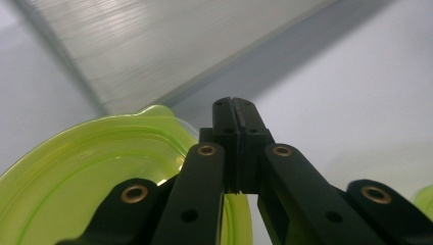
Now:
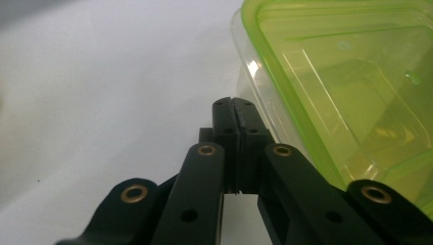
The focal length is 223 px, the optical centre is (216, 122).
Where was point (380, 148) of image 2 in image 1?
out of view
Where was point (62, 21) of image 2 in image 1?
hidden
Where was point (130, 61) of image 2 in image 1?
hidden
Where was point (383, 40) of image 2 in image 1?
out of view
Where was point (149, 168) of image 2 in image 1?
out of view
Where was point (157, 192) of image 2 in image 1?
on the gripper
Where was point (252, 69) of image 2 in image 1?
hidden
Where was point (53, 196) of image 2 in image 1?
out of view
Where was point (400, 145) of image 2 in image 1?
out of view
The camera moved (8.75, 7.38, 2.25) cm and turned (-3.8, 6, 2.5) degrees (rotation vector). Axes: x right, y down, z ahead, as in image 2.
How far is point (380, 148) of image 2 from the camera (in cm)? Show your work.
In image 1: out of view, so can't triangulate
Depth ≈ 14.4 cm
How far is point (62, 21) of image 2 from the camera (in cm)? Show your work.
In image 1: hidden, so can't triangulate
Depth ≈ 14.5 cm
